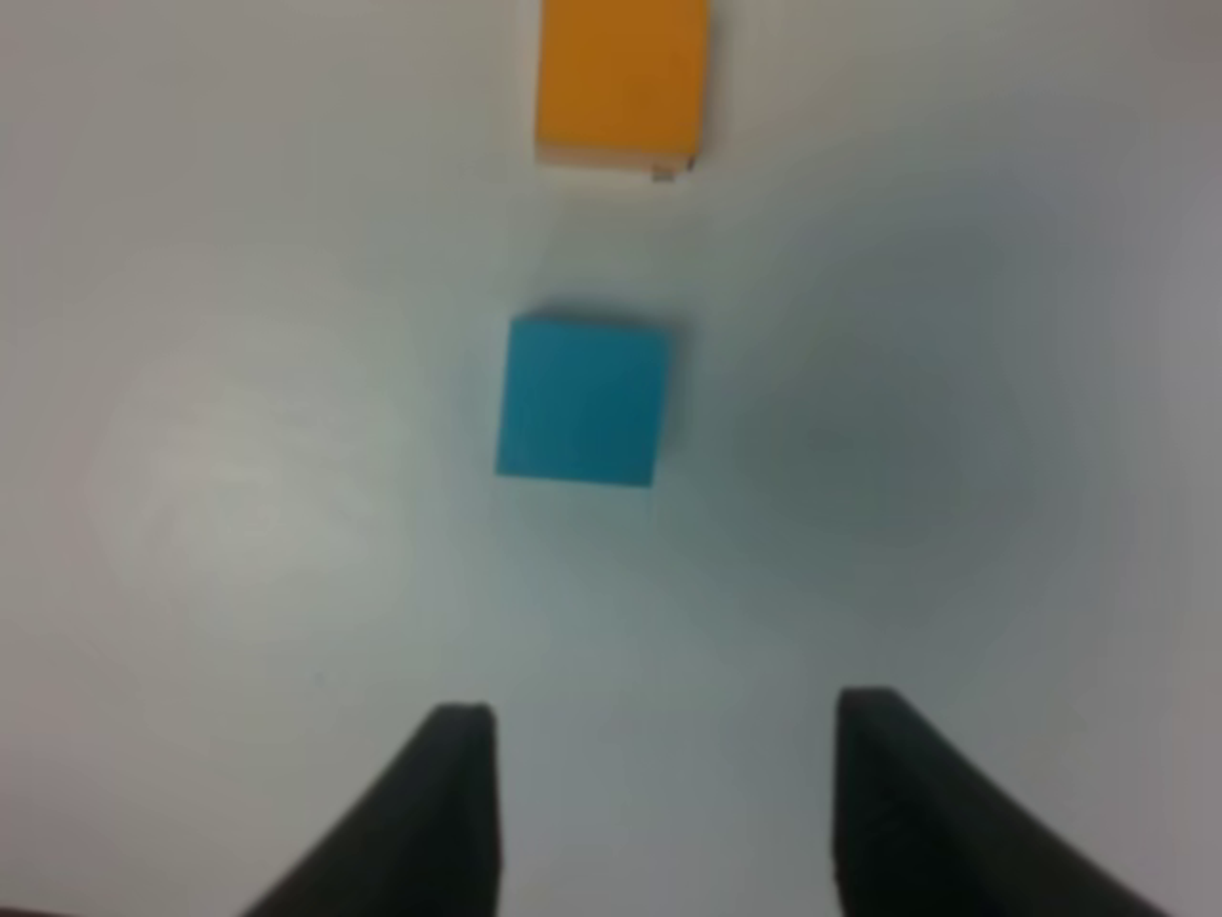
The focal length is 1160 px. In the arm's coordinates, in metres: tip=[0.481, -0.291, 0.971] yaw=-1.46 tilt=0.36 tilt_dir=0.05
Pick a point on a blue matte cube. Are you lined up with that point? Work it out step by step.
Blue matte cube: pixel (583, 383)
Where the gripper would land: (581, 536)
Gap right in the picture ≈ 0.000 m
Gap up in the picture ≈ 0.043 m
Picture right, in the arm's axes = (cos(yaw), sin(yaw)) = (cos(-1.46), sin(-1.46)) = (0.111, -0.994)
Picture up, in the arm's axes = (-sin(yaw), cos(yaw)) = (0.994, 0.111)
Move = gap right * picture right + gap up * picture up = 0.000 * (0.111, -0.994) + 0.043 * (0.994, 0.111) = (0.043, 0.005) m
Goal = tip + move = (0.481, -0.291) + (0.043, 0.005) = (0.524, -0.286) m
Length of the move = sqrt(0.043^2 + 0.005^2) = 0.043 m
Lined up (within 0.02 m)? 0.043 >= 0.02, so no
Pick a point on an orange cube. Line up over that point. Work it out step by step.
Orange cube: pixel (621, 65)
Where the gripper would land: (581, 536)
Gap right in the picture ≈ 0.009 m
Gap up in the picture ≈ 0.122 m
Picture right, in the arm's axes = (cos(yaw), sin(yaw)) = (cos(-1.46), sin(-1.46)) = (0.111, -0.994)
Picture up, in the arm's axes = (-sin(yaw), cos(yaw)) = (0.994, 0.111)
Move = gap right * picture right + gap up * picture up = 0.009 * (0.111, -0.994) + 0.122 * (0.994, 0.111) = (0.122, 0.005) m
Goal = tip + move = (0.481, -0.291) + (0.122, 0.005) = (0.603, -0.286) m
Length of the move = sqrt(0.122^2 + 0.005^2) = 0.122 m
Lined up to begin with (within 0.02 m)? 0.122 >= 0.02, so no
